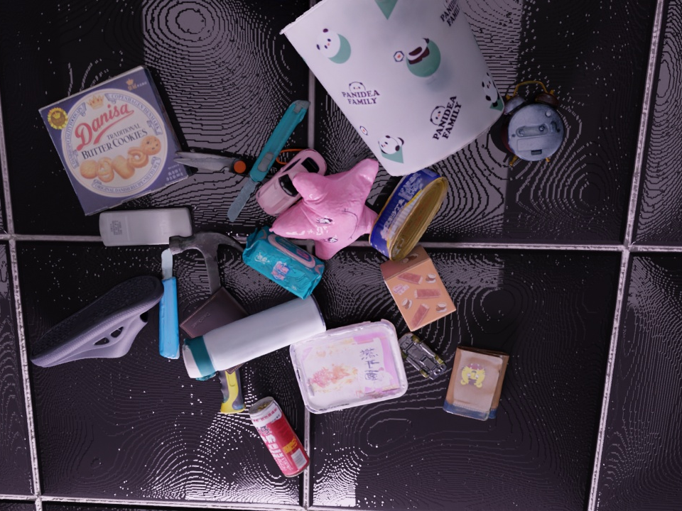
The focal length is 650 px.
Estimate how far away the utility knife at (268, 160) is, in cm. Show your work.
Edge pixels: (304, 100), (228, 219)
Real size parallel to the image plane ≈ 21.6 cm
Apparent size = √((304 − 228)² + (219 − 100)²) = 141 px
Depth = focal length × real size ÷ apparent size = 650 × 21.6 ÷ 141 = 99.6 cm
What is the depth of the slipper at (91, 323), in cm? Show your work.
Edge pixels: (34, 364), (161, 281)
Real size parallel to the image plane ≈ 25.1 cm
Apparent size = √((161 − 34)² + (364 − 281)²) = 152 px
Depth = focal length × real size ÷ apparent size = 650 × 25.1 ÷ 152 = 107.3 cm
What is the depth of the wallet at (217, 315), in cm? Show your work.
Edge pixels: (191, 338), (234, 298)
Real size parallel to the image plane ≈ 9.6 cm
Apparent size = √((234 − 191)² + (338 − 298)²) = 59 px
Depth = focal length × real size ÷ apparent size = 650 × 9.6 ÷ 59 = 105.8 cm
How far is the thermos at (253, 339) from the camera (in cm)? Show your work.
Edge pixels: (184, 364), (320, 312)
Real size parallel to the image plane ≈ 22.9 cm
Apparent size = √((320 − 184)² + (364 − 312)²) = 146 px
Depth = focal length × real size ÷ apparent size = 650 × 22.9 ÷ 146 = 102.0 cm
